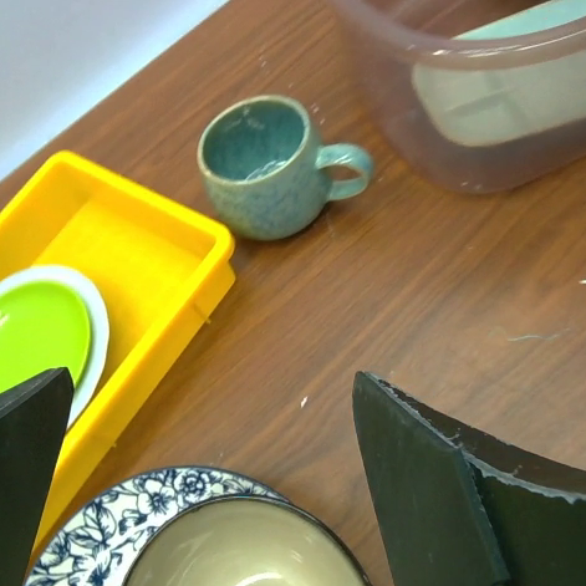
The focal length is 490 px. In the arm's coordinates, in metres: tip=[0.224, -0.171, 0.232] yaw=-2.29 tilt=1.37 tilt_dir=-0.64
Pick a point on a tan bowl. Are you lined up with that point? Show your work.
Tan bowl: pixel (235, 546)
Spot straight below the gripper: (330, 489)
Error right in the image ≈ -0.039 m
Error up in the image ≈ -0.038 m
Image right, in the arm's axes = (cos(yaw), sin(yaw)) = (cos(-2.29), sin(-2.29)) = (-0.659, -0.752)
Image up, in the arm's axes = (-sin(yaw), cos(yaw)) = (0.752, -0.659)
Move = error right × image right + error up × image up = -0.039 × (-0.659, -0.752) + (-0.038) × (0.752, -0.659) = (-0.003, 0.054) m
New position = tip + move = (0.224, -0.171) + (-0.003, 0.054) = (0.221, -0.117) m
Length of the move = √((-0.003)² + 0.054²) = 0.054 m
Lined up (within 0.02 m)? 0.054 ≥ 0.02, so no
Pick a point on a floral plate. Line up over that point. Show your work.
Floral plate: pixel (86, 560)
Spot straight below the gripper: (330, 489)
Error right in the image ≈ -0.150 m
Error up in the image ≈ -0.043 m
Image right, in the arm's axes = (cos(yaw), sin(yaw)) = (cos(-2.29), sin(-2.29)) = (-0.659, -0.752)
Image up, in the arm's axes = (-sin(yaw), cos(yaw)) = (0.752, -0.659)
Move = error right × image right + error up × image up = -0.150 × (-0.659, -0.752) + (-0.043) × (0.752, -0.659) = (0.067, 0.141) m
New position = tip + move = (0.224, -0.171) + (0.067, 0.141) = (0.291, -0.030) m
Length of the move = √(0.067² + 0.141²) = 0.156 m
Lined up before moving (within 0.02 m)? 0.156 ≥ 0.02, so no
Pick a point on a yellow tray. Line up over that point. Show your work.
Yellow tray: pixel (156, 255)
Spot straight below the gripper: (330, 489)
Error right in the image ≈ -0.144 m
Error up in the image ≈ 0.218 m
Image right, in the arm's axes = (cos(yaw), sin(yaw)) = (cos(-2.29), sin(-2.29)) = (-0.659, -0.752)
Image up, in the arm's axes = (-sin(yaw), cos(yaw)) = (0.752, -0.659)
Move = error right × image right + error up × image up = -0.144 × (-0.659, -0.752) + 0.218 × (0.752, -0.659) = (0.259, -0.035) m
New position = tip + move = (0.224, -0.171) + (0.259, -0.035) = (0.483, -0.206) m
Length of the move = √(0.259² + (-0.035)²) = 0.261 m
Lined up before moving (within 0.02 m)? 0.261 ≥ 0.02, so no
